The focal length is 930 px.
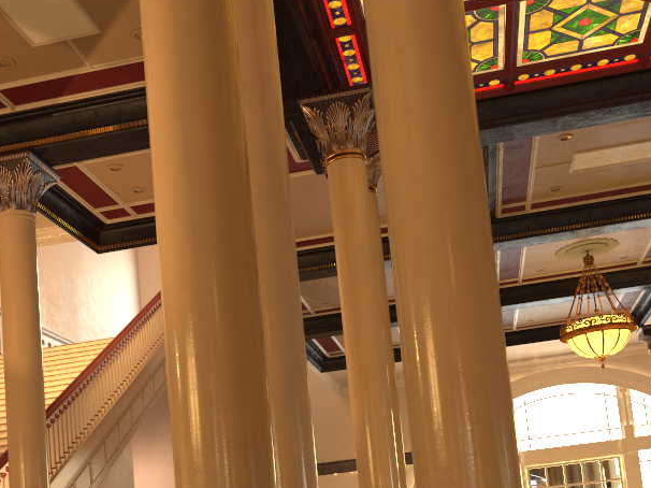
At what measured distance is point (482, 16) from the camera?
27.1 ft

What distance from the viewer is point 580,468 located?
919 inches

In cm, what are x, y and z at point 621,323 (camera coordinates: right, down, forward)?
(445, 118, 1402)

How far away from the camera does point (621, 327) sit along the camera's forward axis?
46.3 ft

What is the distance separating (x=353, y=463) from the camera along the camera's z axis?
24546 millimetres

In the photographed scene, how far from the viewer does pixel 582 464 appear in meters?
23.3

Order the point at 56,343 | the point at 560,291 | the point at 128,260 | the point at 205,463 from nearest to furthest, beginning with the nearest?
the point at 205,463 → the point at 560,291 → the point at 56,343 → the point at 128,260

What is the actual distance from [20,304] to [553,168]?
21.2 feet

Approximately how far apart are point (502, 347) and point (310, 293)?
12656mm

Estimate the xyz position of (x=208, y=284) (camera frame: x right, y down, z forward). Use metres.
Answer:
(-0.39, 0.14, 3.21)

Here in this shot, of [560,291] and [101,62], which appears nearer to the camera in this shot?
[101,62]

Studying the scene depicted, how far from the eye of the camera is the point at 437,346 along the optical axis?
9.86 feet

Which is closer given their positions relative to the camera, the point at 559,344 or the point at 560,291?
the point at 560,291

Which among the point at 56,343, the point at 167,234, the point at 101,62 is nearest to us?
the point at 167,234

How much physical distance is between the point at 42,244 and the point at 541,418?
1576cm

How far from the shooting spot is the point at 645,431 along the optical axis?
23.4 meters

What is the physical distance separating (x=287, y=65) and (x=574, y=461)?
18142mm

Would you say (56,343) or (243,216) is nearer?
(243,216)

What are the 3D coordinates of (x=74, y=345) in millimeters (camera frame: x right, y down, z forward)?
(-4710, 1909, 17593)

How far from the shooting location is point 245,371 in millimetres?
3149

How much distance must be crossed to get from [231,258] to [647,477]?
878 inches

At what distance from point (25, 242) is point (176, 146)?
5.96 m

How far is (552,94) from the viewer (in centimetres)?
957
